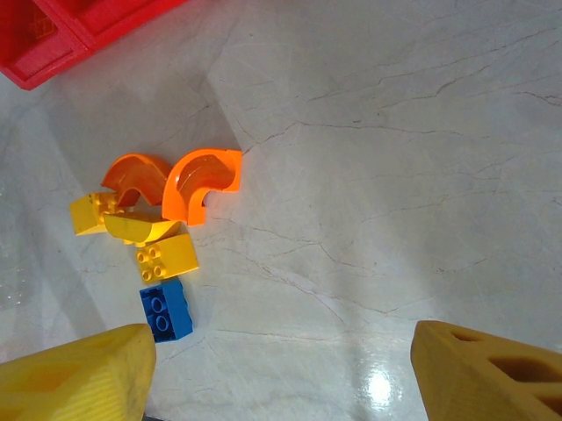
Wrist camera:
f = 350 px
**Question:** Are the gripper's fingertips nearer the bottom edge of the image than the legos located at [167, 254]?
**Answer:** Yes.

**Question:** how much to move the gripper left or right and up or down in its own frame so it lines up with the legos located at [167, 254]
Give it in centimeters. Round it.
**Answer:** Left 9 cm, down 9 cm.

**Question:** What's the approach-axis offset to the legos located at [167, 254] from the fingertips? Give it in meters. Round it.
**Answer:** 0.18 m.

